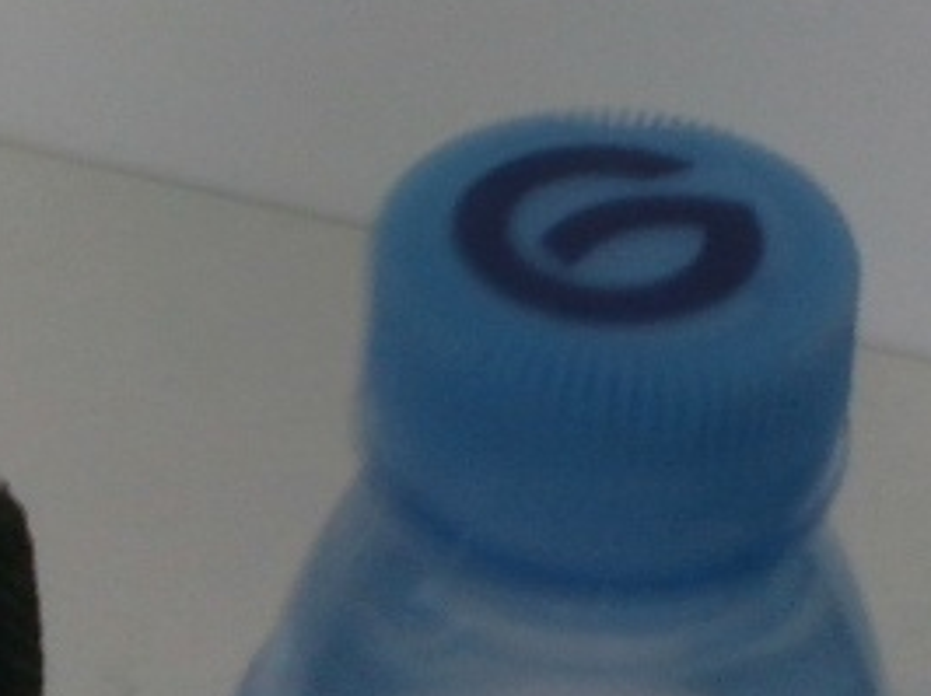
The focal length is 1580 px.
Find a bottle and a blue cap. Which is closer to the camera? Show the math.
Bottle: pixel (575, 624), depth ≈ 27.4 cm
Blue cap: pixel (614, 281), depth ≈ 33.8 cm
Depths: 27.4 < 33.8
Closer to the camera: bottle
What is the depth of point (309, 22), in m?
0.354
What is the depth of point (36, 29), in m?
0.382
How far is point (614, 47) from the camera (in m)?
0.340
